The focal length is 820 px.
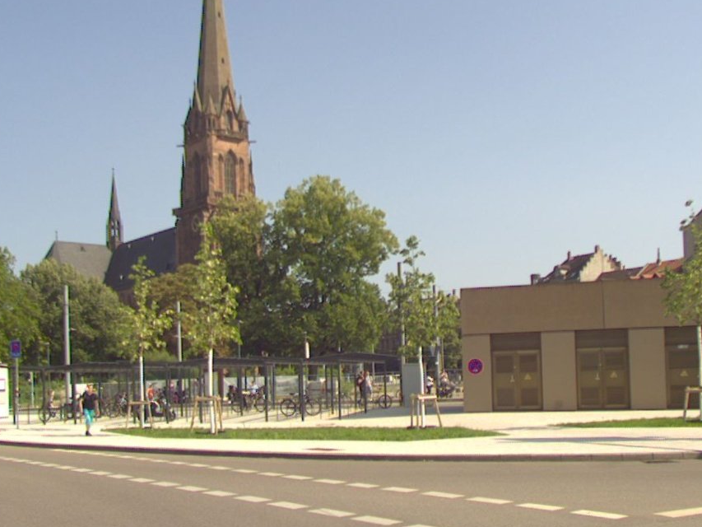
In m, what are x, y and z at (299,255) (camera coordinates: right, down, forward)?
(-4.99, -0.69, 78.03)

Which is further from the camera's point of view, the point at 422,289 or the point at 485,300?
the point at 485,300

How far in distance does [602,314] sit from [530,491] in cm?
2115

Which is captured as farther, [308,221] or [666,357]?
[308,221]

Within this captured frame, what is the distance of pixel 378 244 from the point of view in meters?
77.2

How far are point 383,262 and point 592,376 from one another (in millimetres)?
48651

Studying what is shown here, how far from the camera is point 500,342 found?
30.5 m

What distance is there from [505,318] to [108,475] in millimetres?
20297

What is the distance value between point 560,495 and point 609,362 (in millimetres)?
21428

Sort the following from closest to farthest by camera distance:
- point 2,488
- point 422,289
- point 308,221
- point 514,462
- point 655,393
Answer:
point 2,488 < point 514,462 < point 422,289 < point 655,393 < point 308,221

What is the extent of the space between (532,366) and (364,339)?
47.0 m

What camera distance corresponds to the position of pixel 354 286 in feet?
256

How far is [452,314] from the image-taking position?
24.7 metres

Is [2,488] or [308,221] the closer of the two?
[2,488]

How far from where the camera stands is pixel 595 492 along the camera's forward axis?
30.9 feet

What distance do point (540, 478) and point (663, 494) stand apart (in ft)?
6.50

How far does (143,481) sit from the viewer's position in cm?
1146

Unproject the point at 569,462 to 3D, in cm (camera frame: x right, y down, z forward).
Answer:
(368, 325, 1372)

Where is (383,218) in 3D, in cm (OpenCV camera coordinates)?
(308, -412, 8074)

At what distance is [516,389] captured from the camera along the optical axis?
99.2ft

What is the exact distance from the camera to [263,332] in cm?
7691

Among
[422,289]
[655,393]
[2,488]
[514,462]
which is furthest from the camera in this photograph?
[655,393]

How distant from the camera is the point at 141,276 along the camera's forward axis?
94.8 feet
